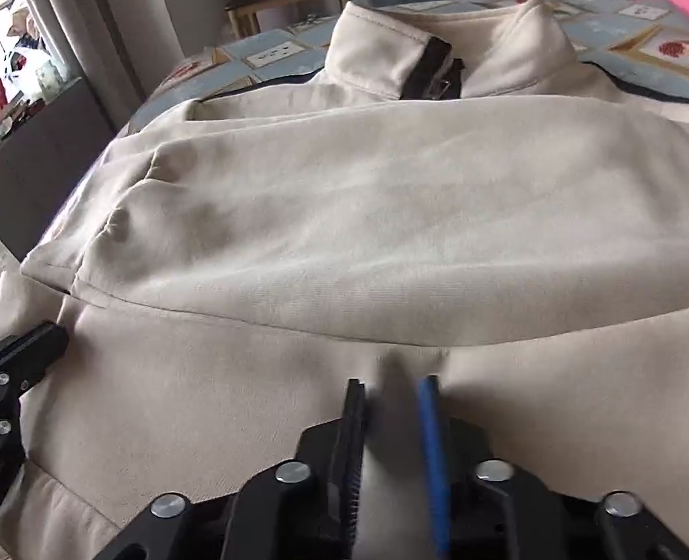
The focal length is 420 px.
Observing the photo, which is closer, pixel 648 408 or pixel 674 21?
pixel 648 408

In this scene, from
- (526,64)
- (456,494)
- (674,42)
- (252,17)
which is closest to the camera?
(456,494)

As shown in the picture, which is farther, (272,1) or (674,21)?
(272,1)

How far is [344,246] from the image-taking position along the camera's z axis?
172 millimetres

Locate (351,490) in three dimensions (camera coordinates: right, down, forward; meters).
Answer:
(0.000, 0.043, 0.077)

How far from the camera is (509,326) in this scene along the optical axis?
4.76 inches

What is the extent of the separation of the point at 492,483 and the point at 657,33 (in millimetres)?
484

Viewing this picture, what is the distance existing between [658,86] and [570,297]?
0.267 metres

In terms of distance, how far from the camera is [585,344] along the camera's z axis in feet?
0.366

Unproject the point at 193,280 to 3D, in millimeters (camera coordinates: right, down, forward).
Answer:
(-64, 0, 168)

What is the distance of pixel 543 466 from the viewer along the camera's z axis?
0.320 ft

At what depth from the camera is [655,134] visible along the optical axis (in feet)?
0.540

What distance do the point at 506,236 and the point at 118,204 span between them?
208mm

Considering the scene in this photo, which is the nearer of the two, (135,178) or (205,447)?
(205,447)

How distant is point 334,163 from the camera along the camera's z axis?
8.56 inches

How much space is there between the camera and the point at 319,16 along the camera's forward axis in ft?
5.247

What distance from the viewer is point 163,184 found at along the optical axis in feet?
0.728

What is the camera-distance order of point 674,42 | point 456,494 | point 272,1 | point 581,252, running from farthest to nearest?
point 272,1, point 674,42, point 581,252, point 456,494

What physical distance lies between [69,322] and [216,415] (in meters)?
0.114

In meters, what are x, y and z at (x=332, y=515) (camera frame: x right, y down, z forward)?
(-0.003, 0.044, 0.069)

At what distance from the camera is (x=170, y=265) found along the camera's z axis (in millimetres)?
189

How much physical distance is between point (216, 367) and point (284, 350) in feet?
0.089

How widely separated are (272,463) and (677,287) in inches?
5.74
